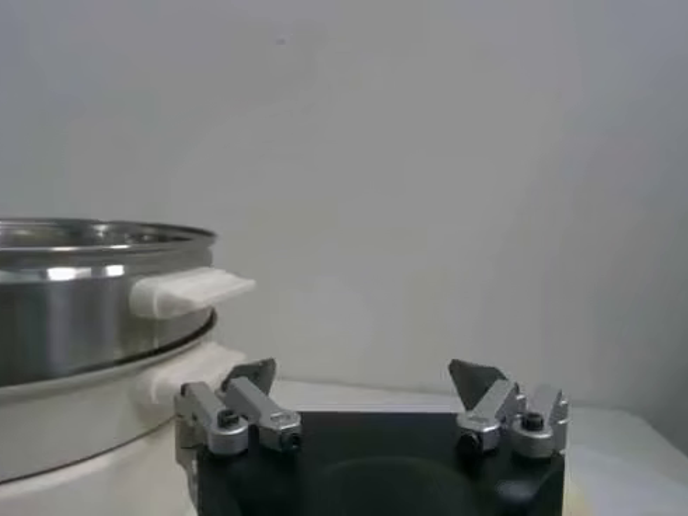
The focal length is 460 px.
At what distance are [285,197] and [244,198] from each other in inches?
2.27

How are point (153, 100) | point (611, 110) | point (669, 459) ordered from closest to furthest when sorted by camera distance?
point (669, 459) < point (611, 110) < point (153, 100)

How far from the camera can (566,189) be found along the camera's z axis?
584 mm

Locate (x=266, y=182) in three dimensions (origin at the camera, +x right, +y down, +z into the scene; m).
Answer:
(-0.105, -0.102, 0.627)

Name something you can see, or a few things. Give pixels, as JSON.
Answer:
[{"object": "steamer", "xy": [30, 303]}]

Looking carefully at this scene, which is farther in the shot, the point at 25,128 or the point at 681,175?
the point at 25,128

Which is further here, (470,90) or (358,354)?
(358,354)

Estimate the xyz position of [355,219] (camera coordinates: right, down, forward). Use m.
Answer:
(0.015, -0.052, 0.618)

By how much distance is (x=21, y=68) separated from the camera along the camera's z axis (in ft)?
2.123

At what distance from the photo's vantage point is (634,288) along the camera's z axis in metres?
0.594

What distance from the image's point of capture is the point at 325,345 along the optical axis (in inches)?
25.56

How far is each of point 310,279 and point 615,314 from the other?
409 mm

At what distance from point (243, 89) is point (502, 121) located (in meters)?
0.343

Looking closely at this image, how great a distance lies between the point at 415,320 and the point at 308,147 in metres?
0.274

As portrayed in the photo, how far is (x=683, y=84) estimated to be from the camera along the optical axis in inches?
21.76

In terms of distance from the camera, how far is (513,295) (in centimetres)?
61.1

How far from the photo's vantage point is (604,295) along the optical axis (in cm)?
59.9

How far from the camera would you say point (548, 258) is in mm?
599
